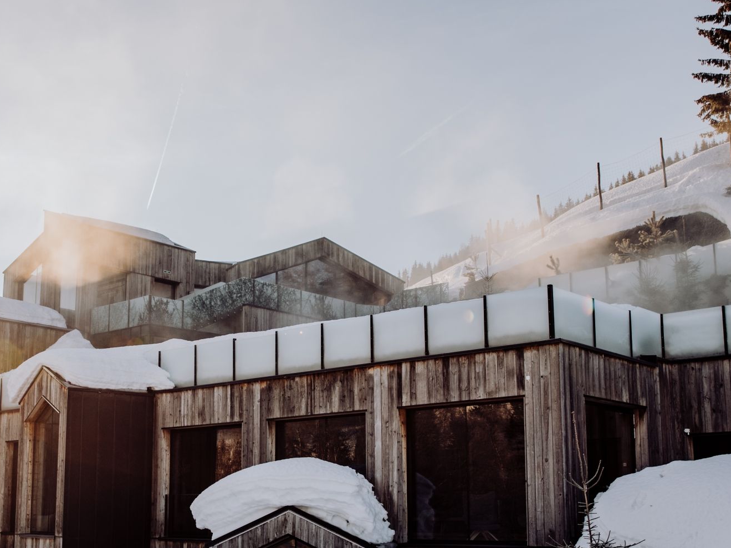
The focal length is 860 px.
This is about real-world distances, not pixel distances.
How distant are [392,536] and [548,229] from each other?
51.2 meters

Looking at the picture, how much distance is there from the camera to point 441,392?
51.0ft

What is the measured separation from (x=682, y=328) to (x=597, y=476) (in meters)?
4.46

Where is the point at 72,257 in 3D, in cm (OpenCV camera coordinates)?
(-1073, -62, 3051)

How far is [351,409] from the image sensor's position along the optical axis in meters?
16.5

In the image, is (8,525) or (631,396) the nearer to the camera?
(631,396)

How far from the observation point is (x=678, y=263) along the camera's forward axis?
33401 mm

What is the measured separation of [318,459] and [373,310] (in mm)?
17540

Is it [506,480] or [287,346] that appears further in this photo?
[287,346]

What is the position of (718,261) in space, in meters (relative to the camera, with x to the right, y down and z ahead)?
(12.58, -0.35, 33.36)

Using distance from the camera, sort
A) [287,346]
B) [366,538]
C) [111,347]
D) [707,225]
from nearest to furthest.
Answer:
[366,538] < [287,346] < [111,347] < [707,225]

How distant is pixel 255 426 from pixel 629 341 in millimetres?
7456

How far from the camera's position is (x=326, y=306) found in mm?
30633

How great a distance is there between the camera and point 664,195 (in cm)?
5491

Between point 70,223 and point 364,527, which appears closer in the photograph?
point 364,527

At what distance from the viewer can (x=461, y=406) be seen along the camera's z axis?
15.5m

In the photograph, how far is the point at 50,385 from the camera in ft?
61.0

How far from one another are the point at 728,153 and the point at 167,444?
4976 centimetres

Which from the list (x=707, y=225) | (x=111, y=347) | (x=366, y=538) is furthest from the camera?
(x=707, y=225)

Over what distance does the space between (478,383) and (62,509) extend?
9289mm

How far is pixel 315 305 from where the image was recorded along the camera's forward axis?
30160 mm

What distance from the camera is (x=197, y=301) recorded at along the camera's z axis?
2802 centimetres

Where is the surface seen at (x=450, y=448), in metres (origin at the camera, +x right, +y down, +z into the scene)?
(1.48, 3.13, 15.52)
